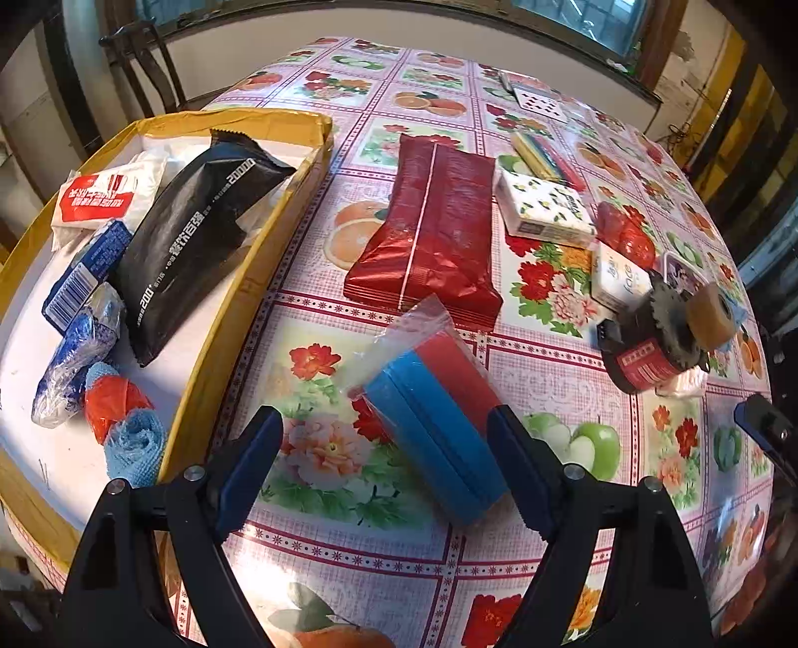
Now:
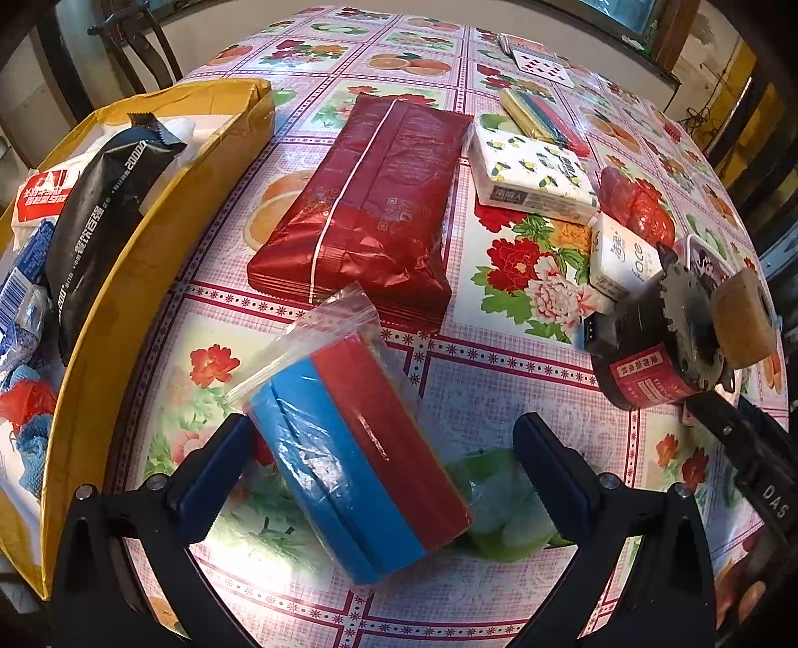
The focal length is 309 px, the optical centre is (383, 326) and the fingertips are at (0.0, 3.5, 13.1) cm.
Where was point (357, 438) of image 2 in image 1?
[459, 409]
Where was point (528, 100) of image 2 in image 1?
[534, 141]
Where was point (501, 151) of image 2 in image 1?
[525, 193]
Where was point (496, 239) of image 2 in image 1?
[523, 261]
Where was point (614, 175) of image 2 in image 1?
[607, 209]
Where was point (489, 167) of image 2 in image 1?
[517, 206]
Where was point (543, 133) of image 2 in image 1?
[550, 173]
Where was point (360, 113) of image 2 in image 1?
[411, 155]
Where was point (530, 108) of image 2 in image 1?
[537, 149]
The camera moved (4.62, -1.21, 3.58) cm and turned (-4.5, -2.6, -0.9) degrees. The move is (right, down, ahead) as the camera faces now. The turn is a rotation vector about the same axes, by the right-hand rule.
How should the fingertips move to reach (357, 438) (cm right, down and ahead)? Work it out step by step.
In image 1: (459, 409)
Lens distortion: small
Corrected for the turn = (459, 409) rotated by (4.5, 2.6, 0.9) degrees = (471, 386)
Shift in x = 471 - 357 = 114 px
Pixels from centre = 471 - 383 = 88 px
Depth = (focal length · move right - pixels from centre · move ahead) / shift = (309 · 4.62 - 88 · 3.58) / 114 = (1427.58 - 315.04) / 114 = 1112.54 / 114 = 9.8 cm
Right of the camera ≈ -0.9 cm
Down from the camera ≈ 3.7 cm
Offset = (right, down, depth) - fingertips = (-0.9, 3.7, 9.8) - (0.0, 3.5, 13.1) = (-0.9, 0.2, -3.3) cm
If I closed now, would that point be between the fingertips? maybe
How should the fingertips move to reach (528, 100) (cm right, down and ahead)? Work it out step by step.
In image 1: (534, 141)
Lens distortion: too large to triangulate
Depth by eye ≈ 18.5 cm
Right of the camera ≈ 12.2 cm
Down from the camera ≈ -19.0 cm
Offset = (right, down, depth) - fingertips = (12.2, -19.0, 18.5) - (0.0, 3.5, 13.1) = (12.2, -22.5, 5.4) cm
If I closed now, would that point be between the fingertips? no
